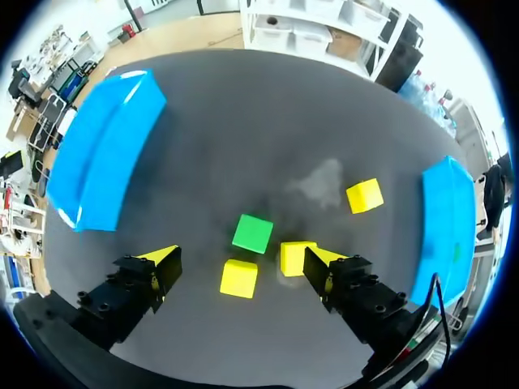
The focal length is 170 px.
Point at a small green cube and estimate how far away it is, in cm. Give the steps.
Pixel: (253, 232)
Edge pixels: (236, 228), (268, 239)
Size in pixels = √((268 - 236)² + (239 - 228)²) = 34 px
Actual size ≈ 2.9 cm
Depth = focal length · actual size / size in pixels = 170 · 2.9 / 34 = 14.5 cm
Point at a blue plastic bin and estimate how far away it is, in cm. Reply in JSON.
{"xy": [114, 146], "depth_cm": 15.0}
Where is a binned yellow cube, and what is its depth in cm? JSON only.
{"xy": [293, 250], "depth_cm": 13.7}
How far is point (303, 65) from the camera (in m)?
0.228
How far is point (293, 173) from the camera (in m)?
0.183
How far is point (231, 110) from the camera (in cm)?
20.9
